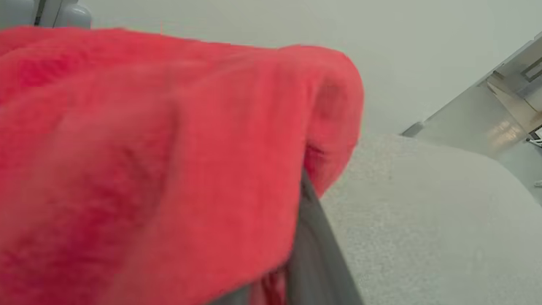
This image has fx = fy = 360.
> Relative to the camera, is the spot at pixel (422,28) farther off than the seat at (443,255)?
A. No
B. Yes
B
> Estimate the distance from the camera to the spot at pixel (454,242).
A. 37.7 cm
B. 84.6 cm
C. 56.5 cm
A
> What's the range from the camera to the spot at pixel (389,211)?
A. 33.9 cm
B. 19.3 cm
A
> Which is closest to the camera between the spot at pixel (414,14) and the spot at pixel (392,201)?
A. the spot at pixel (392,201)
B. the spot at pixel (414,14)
A
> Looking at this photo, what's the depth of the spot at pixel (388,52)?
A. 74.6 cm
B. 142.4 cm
A
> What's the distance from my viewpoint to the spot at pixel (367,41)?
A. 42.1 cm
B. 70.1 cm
B
